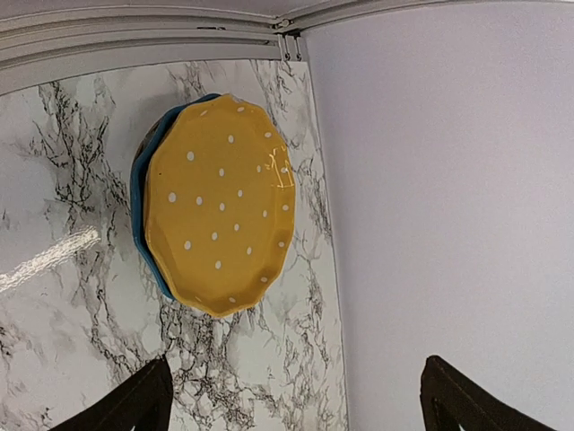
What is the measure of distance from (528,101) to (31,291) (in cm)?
56.1

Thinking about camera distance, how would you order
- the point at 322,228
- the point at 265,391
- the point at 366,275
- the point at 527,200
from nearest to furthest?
the point at 527,200
the point at 265,391
the point at 322,228
the point at 366,275

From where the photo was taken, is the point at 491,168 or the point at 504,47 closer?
the point at 504,47

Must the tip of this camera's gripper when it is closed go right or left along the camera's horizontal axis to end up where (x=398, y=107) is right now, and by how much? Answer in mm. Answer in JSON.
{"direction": "right", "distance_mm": 152}

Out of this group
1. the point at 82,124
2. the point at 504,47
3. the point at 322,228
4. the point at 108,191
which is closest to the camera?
the point at 82,124

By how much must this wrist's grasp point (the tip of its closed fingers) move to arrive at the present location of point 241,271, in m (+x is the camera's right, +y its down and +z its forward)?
(-0.051, -0.004, 0.198)

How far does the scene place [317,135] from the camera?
18.11 inches

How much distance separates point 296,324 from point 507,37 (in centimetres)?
52.3

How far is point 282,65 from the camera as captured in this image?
376mm

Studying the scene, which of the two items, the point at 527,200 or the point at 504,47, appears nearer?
the point at 504,47

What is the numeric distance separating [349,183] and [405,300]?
0.239 metres

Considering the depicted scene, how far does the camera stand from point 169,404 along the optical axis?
0.090m

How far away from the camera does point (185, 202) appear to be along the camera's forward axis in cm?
22.5

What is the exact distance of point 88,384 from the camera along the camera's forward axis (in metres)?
0.207

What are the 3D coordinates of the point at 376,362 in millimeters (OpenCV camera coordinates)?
(193, 324, 629)

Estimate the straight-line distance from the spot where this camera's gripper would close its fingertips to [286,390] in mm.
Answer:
447

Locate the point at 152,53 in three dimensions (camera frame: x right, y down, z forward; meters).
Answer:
(-0.134, -0.160, 0.237)

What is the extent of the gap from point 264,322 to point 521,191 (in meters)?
0.407

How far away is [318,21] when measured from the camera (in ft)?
1.282

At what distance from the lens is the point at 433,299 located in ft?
1.594

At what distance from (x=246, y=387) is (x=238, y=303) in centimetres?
19.8

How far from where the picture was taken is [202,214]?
0.243 m

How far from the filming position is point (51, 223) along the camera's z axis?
18.3cm

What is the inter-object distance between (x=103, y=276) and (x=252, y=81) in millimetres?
270

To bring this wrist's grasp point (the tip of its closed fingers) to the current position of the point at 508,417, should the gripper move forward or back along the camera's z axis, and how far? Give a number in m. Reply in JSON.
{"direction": "back", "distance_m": 0.043}

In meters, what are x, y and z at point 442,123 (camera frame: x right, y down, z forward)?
(0.208, -0.136, 0.371)

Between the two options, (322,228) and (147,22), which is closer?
(147,22)
